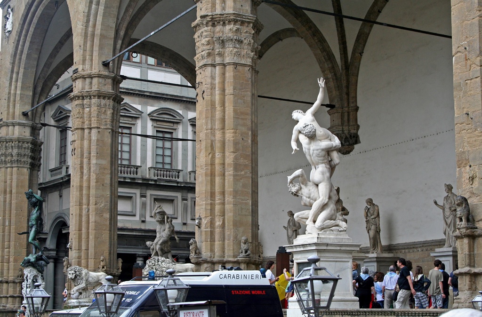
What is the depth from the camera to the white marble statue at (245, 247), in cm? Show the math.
Edges: (245, 236), (242, 256)
True span parallel to the image plane ≈ 39.1 cm
Span in pixels = √((245 − 242)² + (256 − 236)²) = 20 px
Focal length ≈ 760 px
Depth = focal length × true span / span in pixels = 760 × 39.1 / 20 = 1485.8 cm
